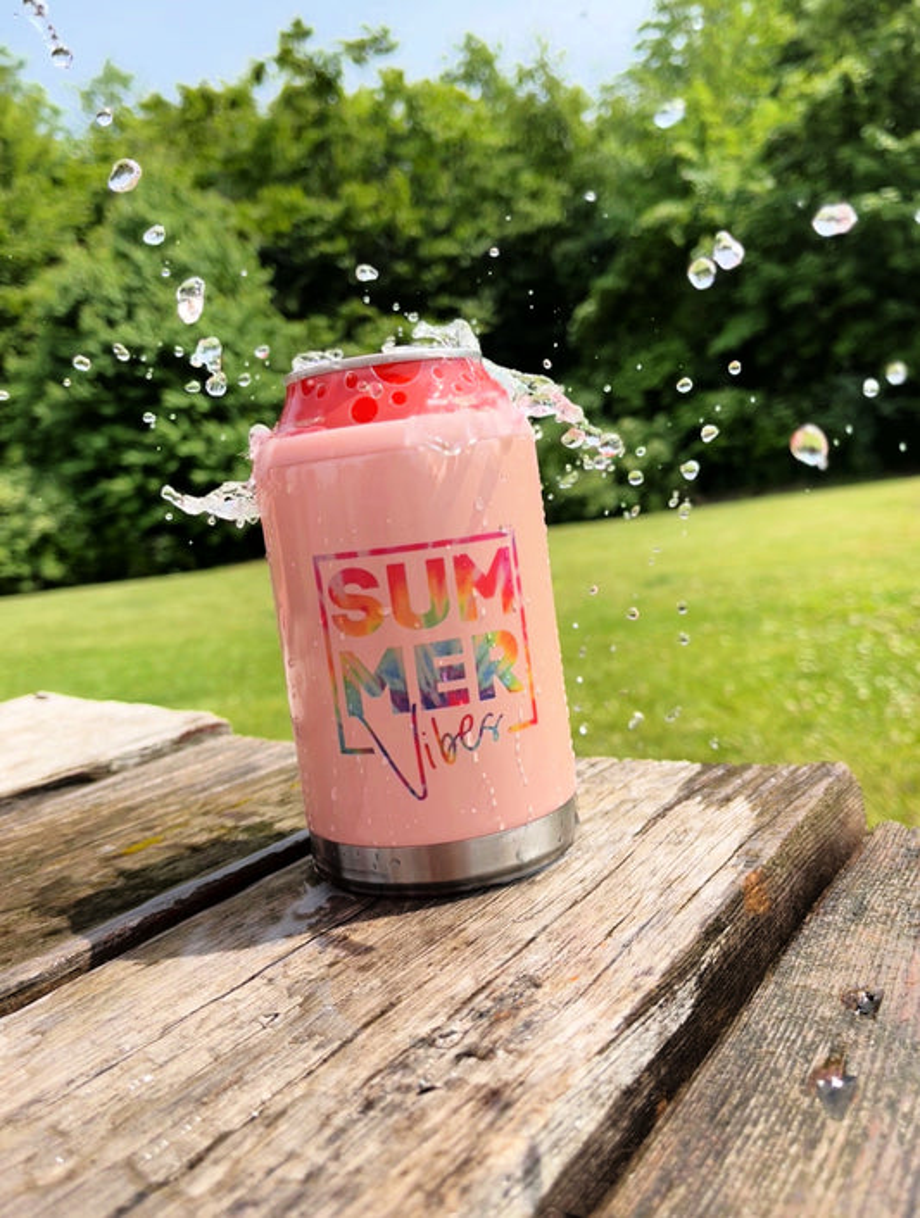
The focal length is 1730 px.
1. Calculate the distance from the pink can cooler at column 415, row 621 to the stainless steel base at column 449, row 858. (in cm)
About 6.1 cm
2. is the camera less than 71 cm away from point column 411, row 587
Yes
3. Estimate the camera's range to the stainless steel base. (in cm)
About 43.2 cm
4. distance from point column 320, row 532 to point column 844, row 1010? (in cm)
About 16.6 cm
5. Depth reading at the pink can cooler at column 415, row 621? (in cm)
About 42.0 cm
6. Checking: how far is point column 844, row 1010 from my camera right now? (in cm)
About 37.4 cm
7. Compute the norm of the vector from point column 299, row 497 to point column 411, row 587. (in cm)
About 3.6 cm
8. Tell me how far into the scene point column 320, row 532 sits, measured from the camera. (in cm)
About 42.5 cm
